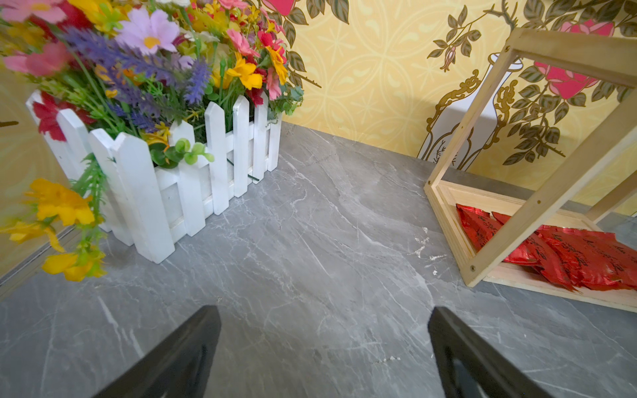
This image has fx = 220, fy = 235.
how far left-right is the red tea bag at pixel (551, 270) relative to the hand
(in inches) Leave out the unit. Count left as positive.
-10.3
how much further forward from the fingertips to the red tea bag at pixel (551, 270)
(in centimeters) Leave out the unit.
12.4
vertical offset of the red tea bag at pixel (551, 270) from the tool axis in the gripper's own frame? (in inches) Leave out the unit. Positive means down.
3.8
